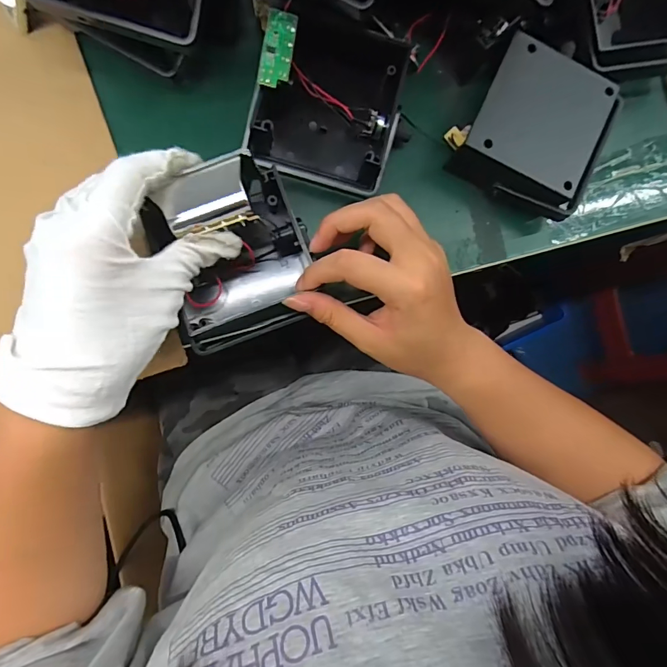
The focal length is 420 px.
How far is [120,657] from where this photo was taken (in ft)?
0.782

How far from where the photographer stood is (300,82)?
0.284 meters

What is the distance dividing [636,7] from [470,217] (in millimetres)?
202

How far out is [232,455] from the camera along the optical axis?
1.327 ft

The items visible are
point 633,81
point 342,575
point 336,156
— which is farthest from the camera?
point 633,81

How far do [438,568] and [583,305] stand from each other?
97.6 centimetres

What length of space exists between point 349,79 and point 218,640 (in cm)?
35.9

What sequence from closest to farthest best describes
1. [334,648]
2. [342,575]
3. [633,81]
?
[334,648] < [342,575] < [633,81]

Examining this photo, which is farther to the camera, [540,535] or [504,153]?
[504,153]

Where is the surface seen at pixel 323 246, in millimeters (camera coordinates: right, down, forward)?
(-6, -52, 255)

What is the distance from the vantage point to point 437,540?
227mm

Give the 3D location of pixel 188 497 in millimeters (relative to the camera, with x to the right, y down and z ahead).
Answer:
(-135, 152, 395)

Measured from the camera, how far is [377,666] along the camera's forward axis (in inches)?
7.41

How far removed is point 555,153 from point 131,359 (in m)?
0.287

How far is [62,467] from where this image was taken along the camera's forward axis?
232mm

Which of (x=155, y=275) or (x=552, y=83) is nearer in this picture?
(x=155, y=275)

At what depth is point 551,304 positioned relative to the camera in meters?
1.037

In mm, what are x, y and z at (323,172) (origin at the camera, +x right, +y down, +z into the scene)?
(-7, -114, 300)

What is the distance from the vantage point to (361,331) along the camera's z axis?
10.30 inches

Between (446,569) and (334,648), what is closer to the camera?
(334,648)

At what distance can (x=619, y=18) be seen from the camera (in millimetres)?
326

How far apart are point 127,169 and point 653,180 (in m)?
0.364

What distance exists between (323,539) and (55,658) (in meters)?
0.177
